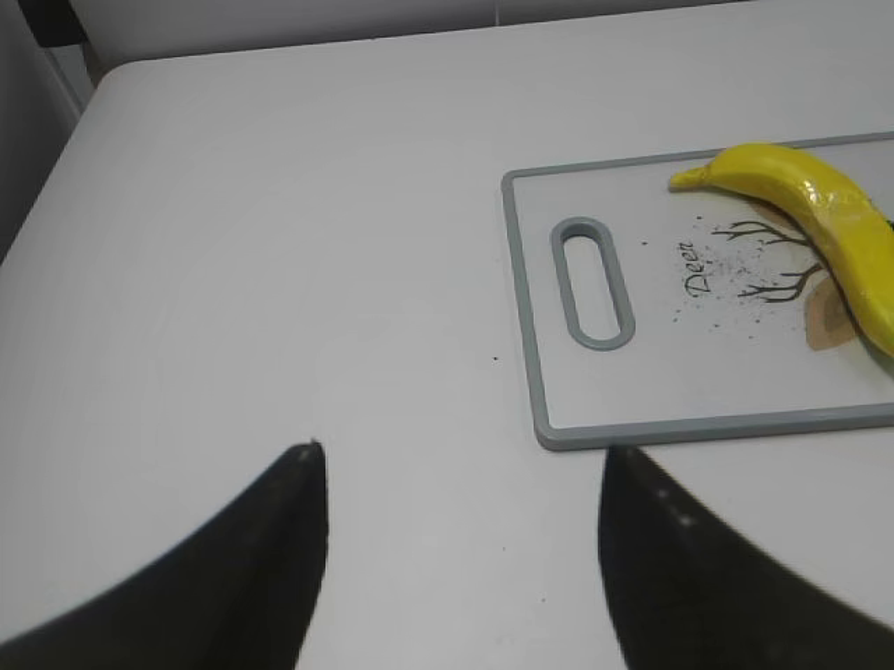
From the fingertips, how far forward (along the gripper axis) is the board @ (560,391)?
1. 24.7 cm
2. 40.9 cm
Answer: 1
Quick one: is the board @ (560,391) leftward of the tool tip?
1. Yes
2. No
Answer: 2
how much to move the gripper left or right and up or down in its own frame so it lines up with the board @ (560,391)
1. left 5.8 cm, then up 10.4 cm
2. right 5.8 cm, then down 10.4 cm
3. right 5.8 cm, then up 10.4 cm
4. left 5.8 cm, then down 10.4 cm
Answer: 2
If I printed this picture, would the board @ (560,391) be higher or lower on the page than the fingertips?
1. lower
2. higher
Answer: 2
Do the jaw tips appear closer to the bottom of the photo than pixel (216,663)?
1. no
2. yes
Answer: 1
